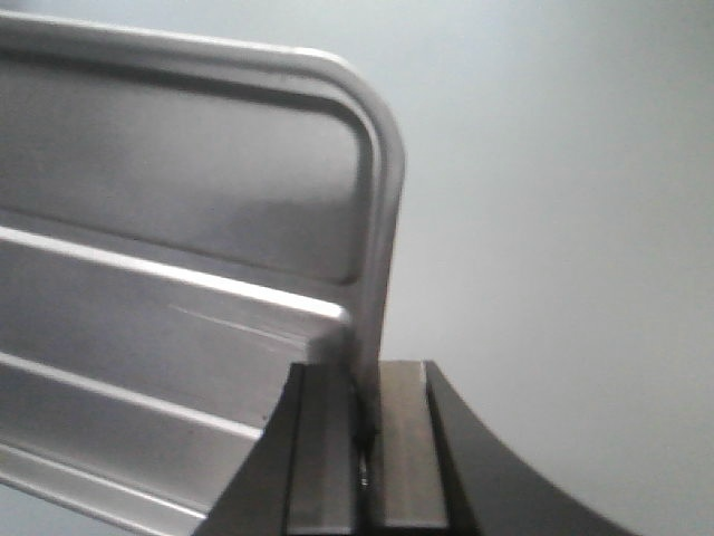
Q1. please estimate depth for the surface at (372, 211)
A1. Roughly 10.9 cm from the viewpoint.

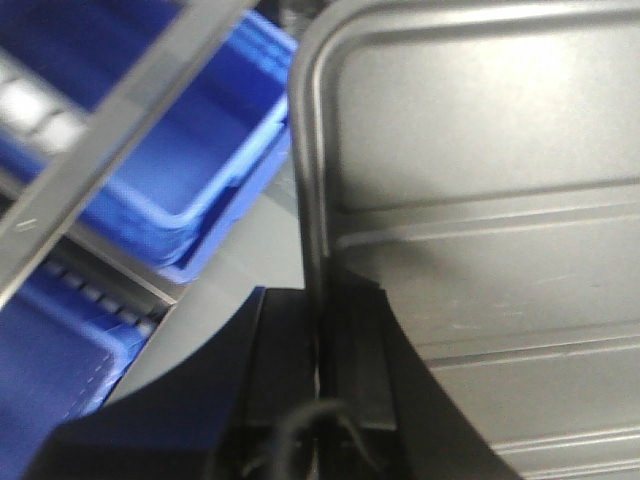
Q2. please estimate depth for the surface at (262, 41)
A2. Roughly 76.1 cm from the viewpoint.

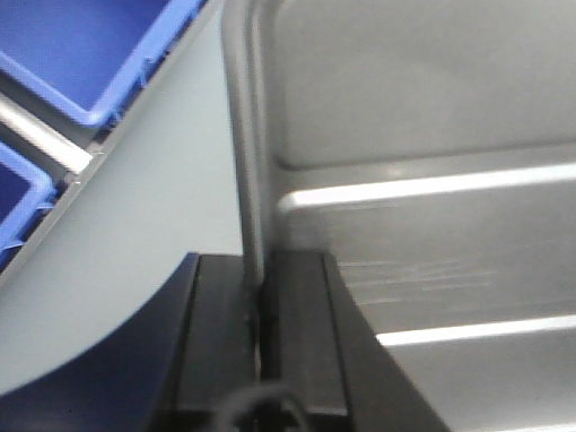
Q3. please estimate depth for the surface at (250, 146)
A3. Roughly 10.5 cm from the viewpoint.

